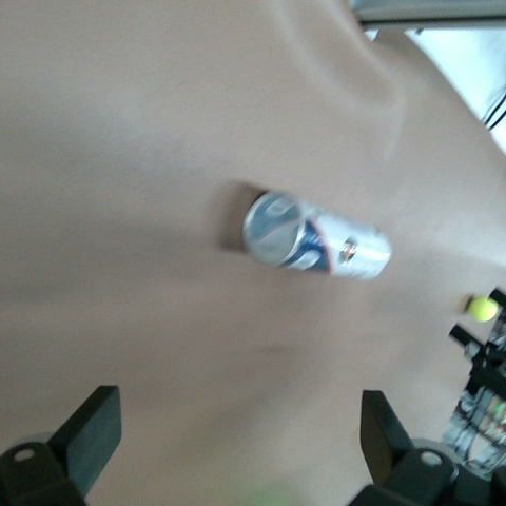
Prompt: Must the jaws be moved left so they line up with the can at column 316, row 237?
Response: No.

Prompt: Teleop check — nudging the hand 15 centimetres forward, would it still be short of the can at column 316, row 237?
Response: Yes.

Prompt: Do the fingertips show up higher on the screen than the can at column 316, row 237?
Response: No.

